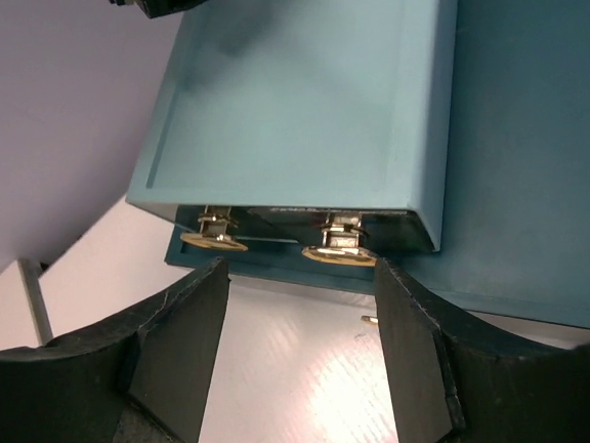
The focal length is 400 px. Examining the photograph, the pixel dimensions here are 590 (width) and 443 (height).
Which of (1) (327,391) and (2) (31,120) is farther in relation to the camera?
(2) (31,120)

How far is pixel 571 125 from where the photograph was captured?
208 millimetres

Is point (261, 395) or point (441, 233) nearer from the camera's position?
point (441, 233)

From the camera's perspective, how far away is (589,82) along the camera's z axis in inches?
8.32

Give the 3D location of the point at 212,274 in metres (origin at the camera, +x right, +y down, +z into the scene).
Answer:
(-0.026, 0.016, 0.127)

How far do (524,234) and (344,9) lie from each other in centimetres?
14.9

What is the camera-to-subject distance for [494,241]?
8.13 inches

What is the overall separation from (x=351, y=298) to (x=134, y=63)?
319mm

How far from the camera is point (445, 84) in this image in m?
0.210

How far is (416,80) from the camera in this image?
0.567 ft

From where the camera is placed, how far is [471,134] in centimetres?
23.0

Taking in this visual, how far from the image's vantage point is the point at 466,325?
0.082 metres

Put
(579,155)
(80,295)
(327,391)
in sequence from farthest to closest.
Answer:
(80,295)
(327,391)
(579,155)

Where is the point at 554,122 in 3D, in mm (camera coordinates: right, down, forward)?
(143, -54, 213)

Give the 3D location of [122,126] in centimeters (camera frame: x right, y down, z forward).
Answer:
(-19.1, -10.5, 45.2)

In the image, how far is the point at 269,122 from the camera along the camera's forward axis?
0.202 meters

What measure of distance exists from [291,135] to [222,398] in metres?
0.241

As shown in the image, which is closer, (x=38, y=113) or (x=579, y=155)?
(x=579, y=155)

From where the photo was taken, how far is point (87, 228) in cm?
52.4

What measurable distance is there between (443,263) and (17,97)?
1.313 feet

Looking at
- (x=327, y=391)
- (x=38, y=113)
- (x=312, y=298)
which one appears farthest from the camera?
(x=38, y=113)

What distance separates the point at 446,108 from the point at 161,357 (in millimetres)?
195

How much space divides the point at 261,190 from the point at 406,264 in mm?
92
